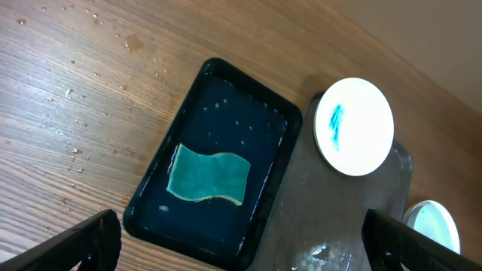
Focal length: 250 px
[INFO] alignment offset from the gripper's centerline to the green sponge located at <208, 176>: 4.8 centimetres to the left, 13.5 centimetres down
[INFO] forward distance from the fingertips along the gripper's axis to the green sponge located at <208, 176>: 22.0 centimetres
